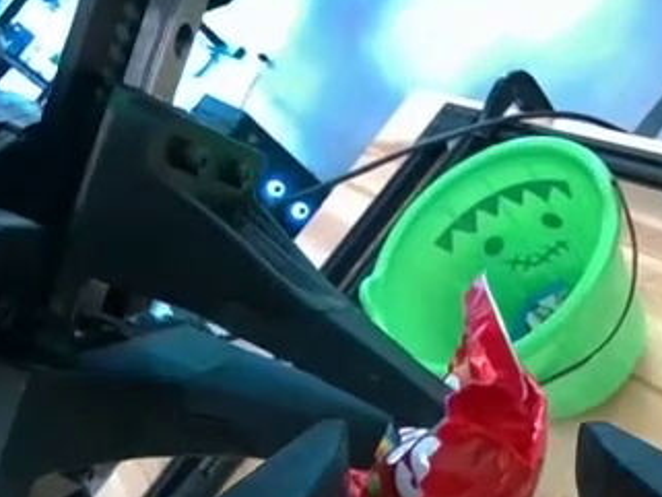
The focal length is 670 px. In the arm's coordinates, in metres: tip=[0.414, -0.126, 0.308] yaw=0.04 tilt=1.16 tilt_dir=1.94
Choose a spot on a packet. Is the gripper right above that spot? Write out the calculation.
Packet: at (452, 483)
Where the gripper would land: (482, 458)
Offset right in the image ≈ 0.000 m
Offset up in the image ≈ -0.008 m
Image right, in the arm's axes = (cos(yaw), sin(yaw)) = (cos(0.04), sin(0.04)) = (0.999, 0.040)
Image up, in the arm's axes = (-sin(yaw), cos(yaw)) = (-0.040, 0.999)
Move = offset right × image right + offset up × image up = 0.000 × (0.999, 0.040) + (-0.008) × (-0.040, 0.999) = (0.000, -0.008) m
Target = tip + move = (0.414, -0.126) + (0.000, -0.008) = (0.414, -0.134) m
Distance to move = √(0.000² + (-0.008)²) = 0.008 m
Lined up (within 0.02 m)? 0.008 < 0.02, so yes
